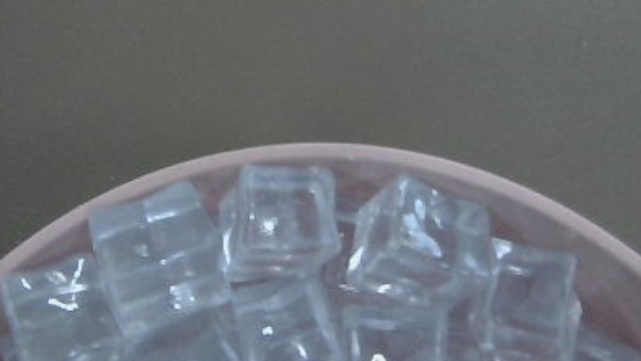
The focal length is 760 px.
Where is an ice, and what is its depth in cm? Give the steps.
Position in the image: (157, 244)
Edges: (142, 199), (179, 316)
Apparent size = √((179 − 142)² + (316 − 199)²) = 123 px
Actual size ≈ 2.6 cm
Distance = focal length × actual size / apparent size = 760 × 2.6 / 123 = 16.1 cm
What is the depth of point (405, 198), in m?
0.163
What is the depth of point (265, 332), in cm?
16.1
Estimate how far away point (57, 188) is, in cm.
26.4
